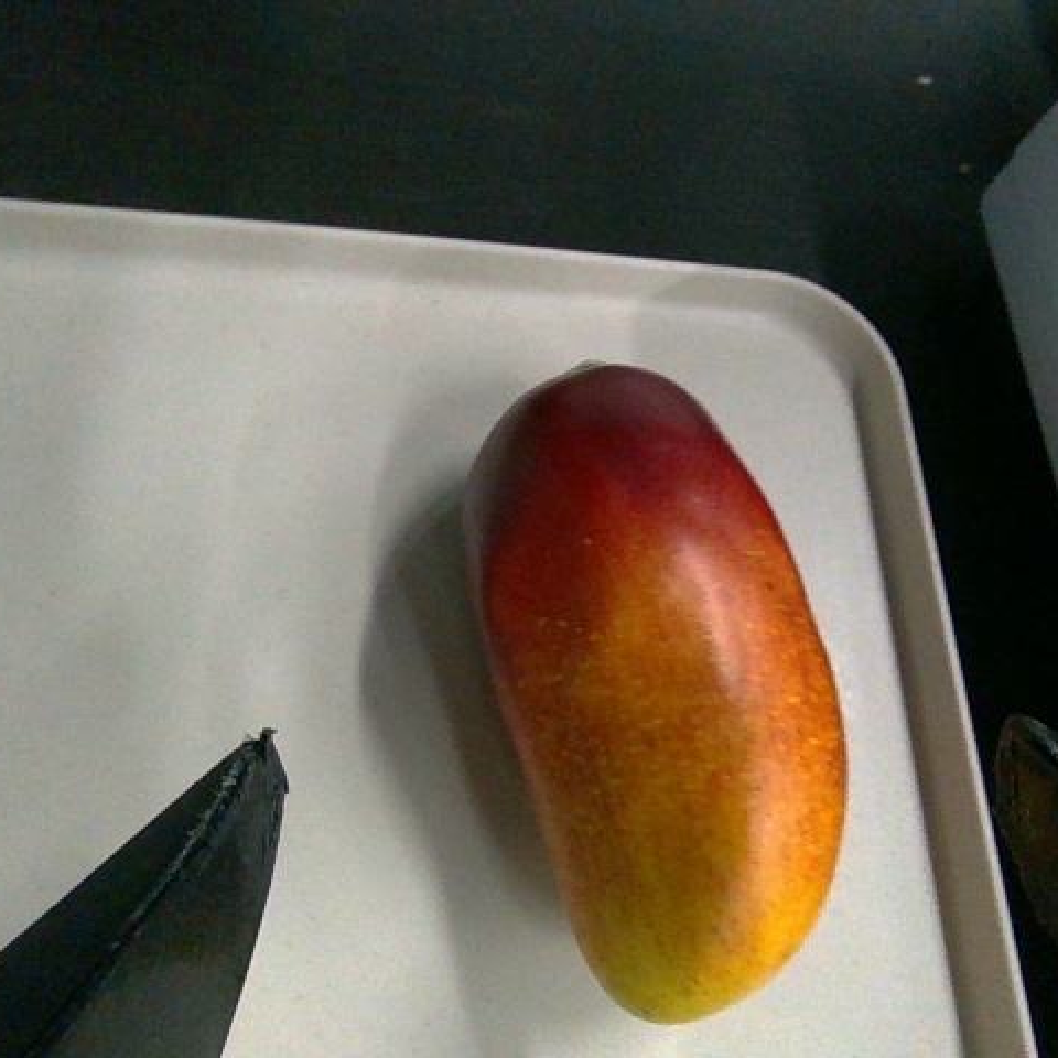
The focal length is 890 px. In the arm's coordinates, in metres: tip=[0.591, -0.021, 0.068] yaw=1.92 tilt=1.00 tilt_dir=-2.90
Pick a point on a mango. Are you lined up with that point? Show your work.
Mango: at (660, 684)
Spot straight below the gripper: (573, 813)
Gap right in the picture ≈ 0.011 m
Gap up in the picture ≈ 0.016 m
Picture right, in the arm's axes = (cos(yaw), sin(yaw)) = (cos(1.92), sin(1.92)) = (-0.342, 0.940)
Picture up, in the arm's axes = (-sin(yaw), cos(yaw)) = (-0.940, -0.342)
Move = gap right * picture right + gap up * picture up = 0.011 * (-0.342, 0.940) + 0.016 * (-0.940, -0.342) = (-0.019, 0.005) m
New position = tip + move = (0.591, -0.021) + (-0.019, 0.005) = (0.572, -0.016) m
Distance to move = sqrt((-0.019)^2 + 0.005^2) = 0.01965 m
Lined up (within 0.02 m)? 0.01965 < 0.02, so yes
